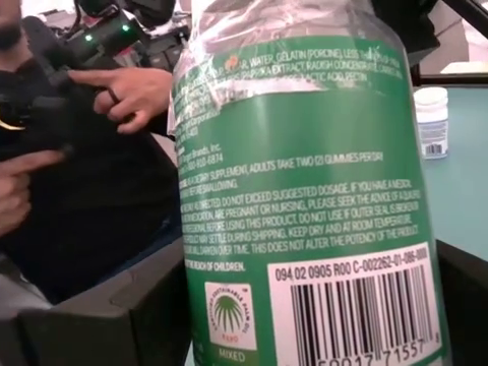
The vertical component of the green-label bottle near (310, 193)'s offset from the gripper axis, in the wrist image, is 3 centimeters up.
